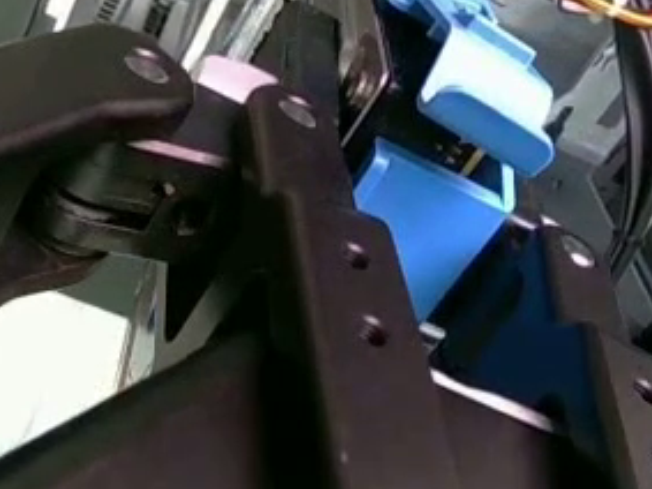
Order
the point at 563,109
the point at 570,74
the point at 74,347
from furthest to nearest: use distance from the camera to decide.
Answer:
the point at 74,347, the point at 570,74, the point at 563,109

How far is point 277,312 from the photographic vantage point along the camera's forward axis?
86 millimetres

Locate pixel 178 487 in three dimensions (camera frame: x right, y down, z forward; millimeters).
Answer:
(-11, 18, 69)

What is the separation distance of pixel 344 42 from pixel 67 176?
2.69 inches

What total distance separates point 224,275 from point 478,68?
0.054 m

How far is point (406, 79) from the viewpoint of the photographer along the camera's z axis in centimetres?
13.8

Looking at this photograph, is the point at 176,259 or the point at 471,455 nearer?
the point at 471,455

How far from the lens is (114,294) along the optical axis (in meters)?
0.296

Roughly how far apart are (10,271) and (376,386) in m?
0.046

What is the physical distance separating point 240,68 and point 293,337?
58 mm

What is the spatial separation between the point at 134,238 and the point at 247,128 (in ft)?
0.063

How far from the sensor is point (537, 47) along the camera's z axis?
1.433 ft

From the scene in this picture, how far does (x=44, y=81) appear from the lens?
0.095 m

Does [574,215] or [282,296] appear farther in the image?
[574,215]

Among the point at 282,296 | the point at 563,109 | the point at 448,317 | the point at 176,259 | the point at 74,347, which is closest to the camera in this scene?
the point at 282,296

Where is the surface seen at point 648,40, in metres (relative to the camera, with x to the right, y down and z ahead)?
(0.118, -0.074, 0.328)

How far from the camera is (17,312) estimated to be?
53.0cm

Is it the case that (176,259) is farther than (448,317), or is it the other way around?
(448,317)

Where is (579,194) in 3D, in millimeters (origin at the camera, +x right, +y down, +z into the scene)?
(114, -23, 410)

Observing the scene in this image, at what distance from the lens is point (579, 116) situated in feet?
1.288

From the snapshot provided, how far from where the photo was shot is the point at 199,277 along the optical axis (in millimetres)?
113

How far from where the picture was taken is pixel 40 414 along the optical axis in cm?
57.5

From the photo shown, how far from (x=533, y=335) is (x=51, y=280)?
0.188 feet
